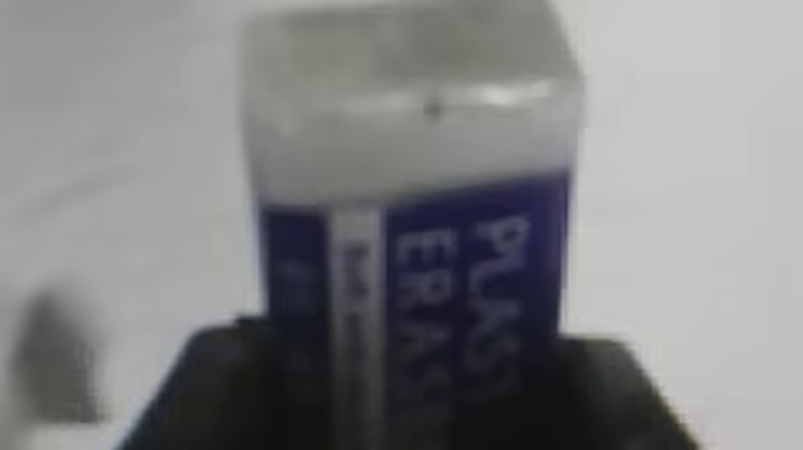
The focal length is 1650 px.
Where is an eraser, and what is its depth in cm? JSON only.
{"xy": [411, 125], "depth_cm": 9.9}
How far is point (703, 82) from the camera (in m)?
0.265
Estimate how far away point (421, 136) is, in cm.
9.9
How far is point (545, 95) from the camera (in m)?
0.101
